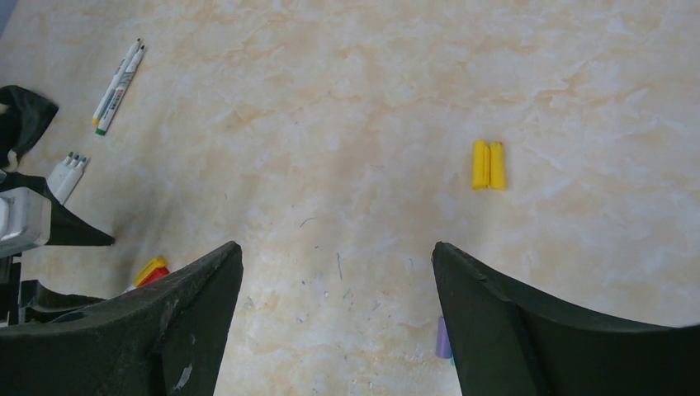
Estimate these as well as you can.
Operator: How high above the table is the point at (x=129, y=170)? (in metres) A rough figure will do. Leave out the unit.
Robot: 0.00
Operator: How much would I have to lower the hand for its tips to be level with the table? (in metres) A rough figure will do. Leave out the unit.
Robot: 0.17
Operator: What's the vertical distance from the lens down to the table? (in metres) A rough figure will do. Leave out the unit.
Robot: 0.31
